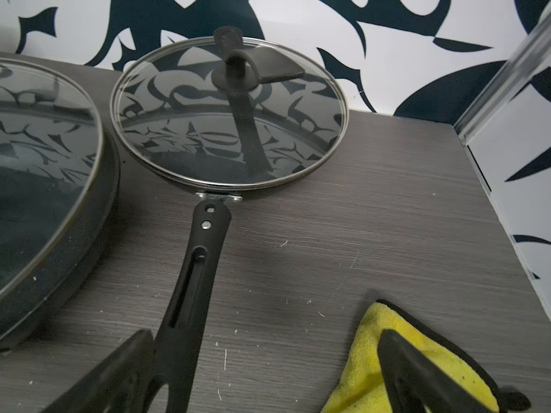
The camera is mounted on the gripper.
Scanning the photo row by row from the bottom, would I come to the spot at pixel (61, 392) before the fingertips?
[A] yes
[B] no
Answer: [A] yes
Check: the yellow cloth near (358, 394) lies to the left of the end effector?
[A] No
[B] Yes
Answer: [A] No
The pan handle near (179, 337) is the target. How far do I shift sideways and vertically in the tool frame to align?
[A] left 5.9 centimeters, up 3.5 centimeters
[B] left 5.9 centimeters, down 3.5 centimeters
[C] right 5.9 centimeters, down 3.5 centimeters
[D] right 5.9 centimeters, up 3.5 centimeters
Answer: [B] left 5.9 centimeters, down 3.5 centimeters
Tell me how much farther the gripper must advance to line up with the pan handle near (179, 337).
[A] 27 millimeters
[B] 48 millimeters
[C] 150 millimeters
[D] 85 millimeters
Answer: [A] 27 millimeters
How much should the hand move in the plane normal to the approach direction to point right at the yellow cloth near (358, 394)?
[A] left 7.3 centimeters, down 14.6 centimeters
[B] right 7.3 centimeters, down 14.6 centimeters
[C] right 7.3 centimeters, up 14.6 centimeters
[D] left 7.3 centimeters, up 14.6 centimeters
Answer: [B] right 7.3 centimeters, down 14.6 centimeters
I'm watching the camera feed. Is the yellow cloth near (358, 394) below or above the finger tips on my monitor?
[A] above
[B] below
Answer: [B] below
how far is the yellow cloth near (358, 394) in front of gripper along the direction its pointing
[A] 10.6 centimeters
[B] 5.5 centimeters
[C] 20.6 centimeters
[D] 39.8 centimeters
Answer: [B] 5.5 centimeters
